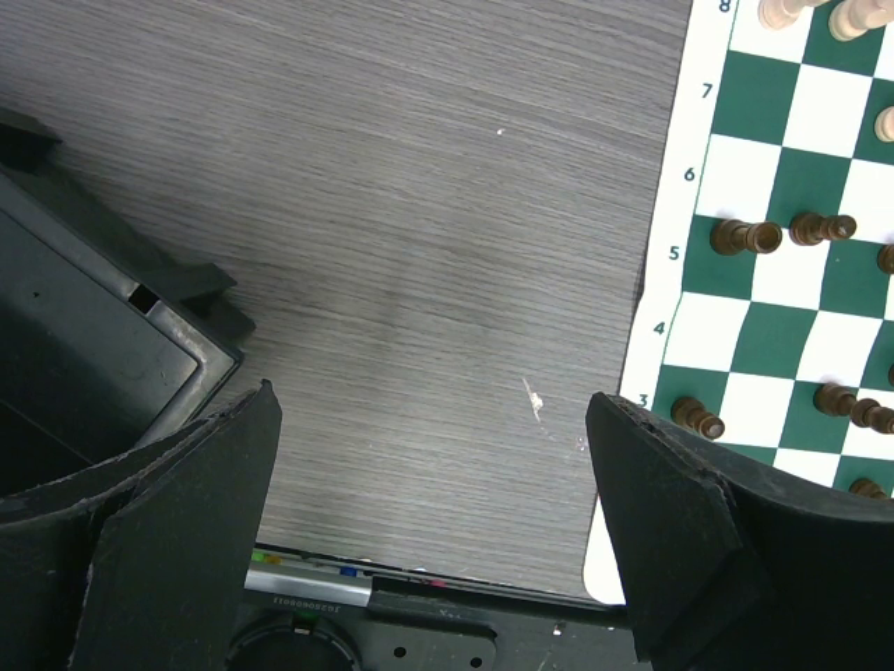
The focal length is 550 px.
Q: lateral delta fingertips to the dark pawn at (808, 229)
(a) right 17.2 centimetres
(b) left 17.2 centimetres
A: a
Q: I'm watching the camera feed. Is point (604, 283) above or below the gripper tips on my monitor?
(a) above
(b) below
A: a
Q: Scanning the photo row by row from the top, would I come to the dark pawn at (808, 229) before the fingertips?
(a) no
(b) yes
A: b
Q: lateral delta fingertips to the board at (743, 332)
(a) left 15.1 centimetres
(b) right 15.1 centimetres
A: b
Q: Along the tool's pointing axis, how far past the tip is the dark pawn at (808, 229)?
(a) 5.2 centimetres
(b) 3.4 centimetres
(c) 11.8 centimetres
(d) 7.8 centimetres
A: c
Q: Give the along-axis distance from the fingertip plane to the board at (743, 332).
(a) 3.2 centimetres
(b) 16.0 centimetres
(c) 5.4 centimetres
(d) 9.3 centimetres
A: d
